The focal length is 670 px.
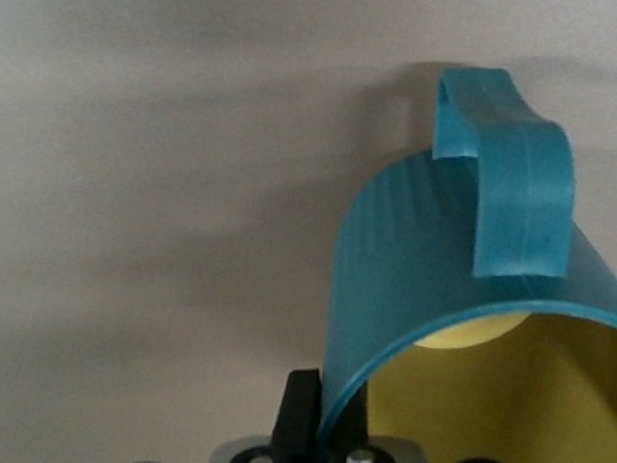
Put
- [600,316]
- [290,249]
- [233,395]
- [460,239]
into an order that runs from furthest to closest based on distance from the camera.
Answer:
[233,395] → [290,249] → [460,239] → [600,316]

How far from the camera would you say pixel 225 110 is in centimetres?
20.3

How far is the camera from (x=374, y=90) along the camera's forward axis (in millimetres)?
192

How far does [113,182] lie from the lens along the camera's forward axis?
221mm

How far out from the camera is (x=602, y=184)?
19.5 centimetres

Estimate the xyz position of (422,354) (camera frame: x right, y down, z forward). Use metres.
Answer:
(0.037, 0.039, 0.217)

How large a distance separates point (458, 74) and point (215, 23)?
73 millimetres

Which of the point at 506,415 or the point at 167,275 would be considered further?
the point at 167,275

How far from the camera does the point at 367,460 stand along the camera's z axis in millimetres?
121

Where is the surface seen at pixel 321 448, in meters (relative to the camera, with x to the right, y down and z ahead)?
(0.003, 0.042, 0.135)

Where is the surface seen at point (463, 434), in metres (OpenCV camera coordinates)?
(0.045, 0.059, 0.195)

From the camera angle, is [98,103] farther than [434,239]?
Yes

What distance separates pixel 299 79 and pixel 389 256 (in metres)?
0.070

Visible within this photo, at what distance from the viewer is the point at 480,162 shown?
0.119 m

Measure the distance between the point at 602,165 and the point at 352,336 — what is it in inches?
4.07

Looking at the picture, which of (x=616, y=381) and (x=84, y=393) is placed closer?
(x=616, y=381)

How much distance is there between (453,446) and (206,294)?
9.6cm

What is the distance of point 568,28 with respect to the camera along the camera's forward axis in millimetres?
176

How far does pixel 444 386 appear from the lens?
209mm

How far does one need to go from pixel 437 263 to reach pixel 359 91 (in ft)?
0.245

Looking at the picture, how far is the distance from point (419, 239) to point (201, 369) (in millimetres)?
127

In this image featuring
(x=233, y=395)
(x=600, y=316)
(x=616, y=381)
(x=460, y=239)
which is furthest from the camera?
(x=233, y=395)

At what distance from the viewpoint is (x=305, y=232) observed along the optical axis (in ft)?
0.714
